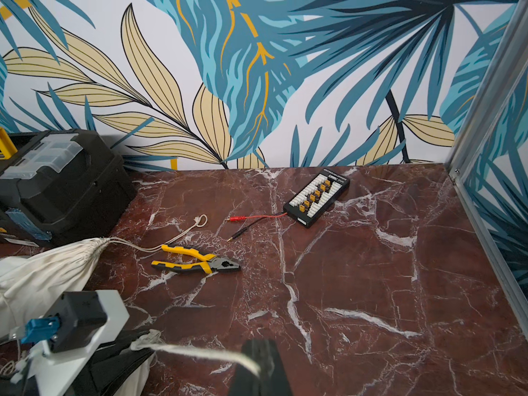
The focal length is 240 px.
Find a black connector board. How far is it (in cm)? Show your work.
Pixel: (317, 196)
Edge pixels: (306, 185), (328, 207)
Size in pixels = √((328 - 306)² + (207 - 185)²) = 31 px
Physical size ≈ 6.7 cm
Depth = focal length · physical size / size in pixels = 240 · 6.7 / 31 = 51.9 cm
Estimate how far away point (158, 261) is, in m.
0.474
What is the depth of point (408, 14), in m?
0.391
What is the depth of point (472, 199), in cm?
52.4
